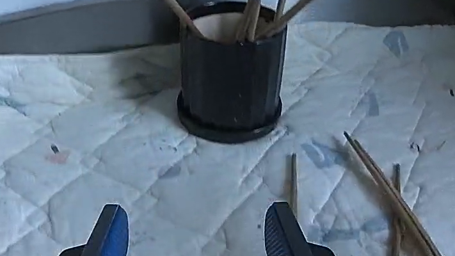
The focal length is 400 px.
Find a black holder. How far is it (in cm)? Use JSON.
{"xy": [228, 100], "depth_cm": 37.5}
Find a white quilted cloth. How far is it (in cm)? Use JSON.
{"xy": [58, 137], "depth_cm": 40.2}
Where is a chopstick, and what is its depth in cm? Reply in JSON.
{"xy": [182, 18], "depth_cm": 35.5}
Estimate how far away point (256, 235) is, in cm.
30.2
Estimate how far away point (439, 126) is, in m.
0.40
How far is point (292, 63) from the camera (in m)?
0.50
